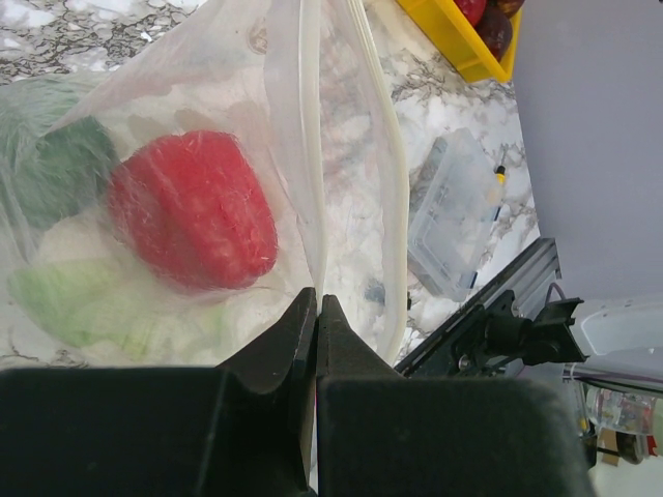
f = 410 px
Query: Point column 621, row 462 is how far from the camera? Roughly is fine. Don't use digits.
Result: one hundred forty-one centimetres
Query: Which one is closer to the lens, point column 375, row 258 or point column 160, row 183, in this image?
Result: point column 160, row 183
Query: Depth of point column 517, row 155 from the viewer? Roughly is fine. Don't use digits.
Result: seventy-four centimetres
